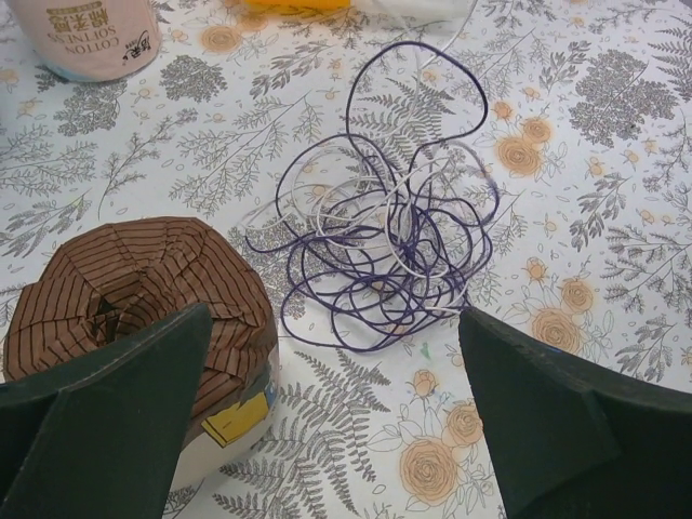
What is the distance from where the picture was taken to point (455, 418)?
0.979 feet

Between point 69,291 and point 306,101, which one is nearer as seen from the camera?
point 69,291

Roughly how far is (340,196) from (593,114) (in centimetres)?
28.9

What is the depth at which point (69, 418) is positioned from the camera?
0.072m

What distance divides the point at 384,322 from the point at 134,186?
9.04 inches

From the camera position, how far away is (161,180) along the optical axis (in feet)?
1.150

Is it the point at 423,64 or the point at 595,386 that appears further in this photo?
the point at 423,64

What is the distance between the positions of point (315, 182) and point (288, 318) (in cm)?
12.3

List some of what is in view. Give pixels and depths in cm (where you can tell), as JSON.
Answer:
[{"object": "cables", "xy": [389, 242]}, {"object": "brown-topped cup", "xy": [141, 292], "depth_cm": 18.9}]

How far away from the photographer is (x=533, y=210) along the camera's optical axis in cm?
37.8

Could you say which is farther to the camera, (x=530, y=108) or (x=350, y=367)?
(x=530, y=108)

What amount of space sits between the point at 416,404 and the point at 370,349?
0.050m

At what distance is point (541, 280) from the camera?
0.350 m

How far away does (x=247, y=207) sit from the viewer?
13.71 inches

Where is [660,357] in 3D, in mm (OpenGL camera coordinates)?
(257, -75, -333)

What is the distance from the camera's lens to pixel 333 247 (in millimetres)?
342

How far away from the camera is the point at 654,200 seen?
0.397m

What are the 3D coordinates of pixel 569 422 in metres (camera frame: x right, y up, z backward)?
(0.044, -0.030, -0.079)
